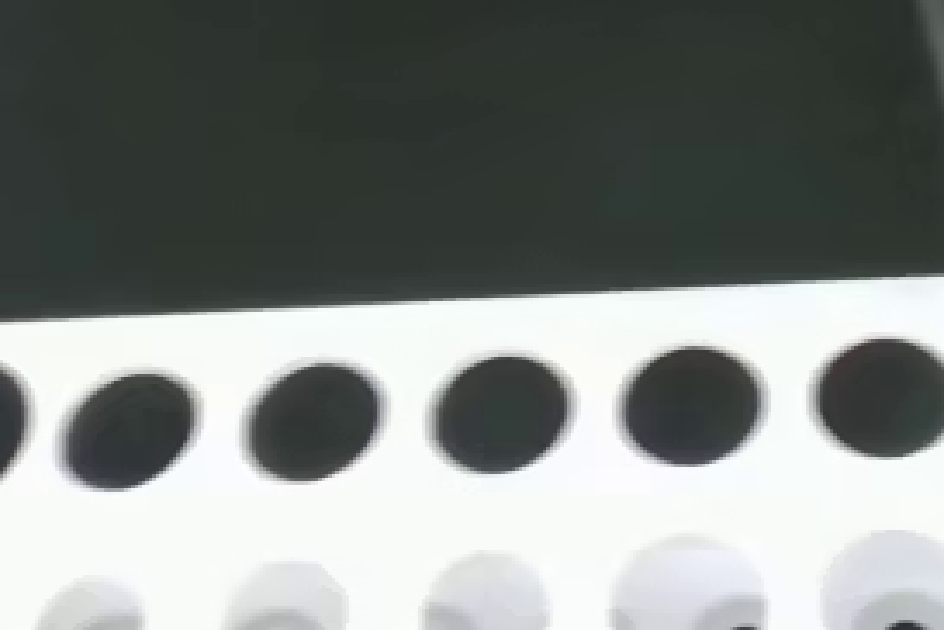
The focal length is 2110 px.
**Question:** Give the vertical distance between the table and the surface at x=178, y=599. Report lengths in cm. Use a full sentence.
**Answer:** The surface at x=178, y=599 is 8.7 cm above the table.

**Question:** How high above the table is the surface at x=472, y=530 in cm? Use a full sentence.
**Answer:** The surface at x=472, y=530 is 8.7 cm above the table.

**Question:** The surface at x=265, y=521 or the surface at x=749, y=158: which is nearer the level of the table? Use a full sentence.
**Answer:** The one that's lower is the surface at x=749, y=158.

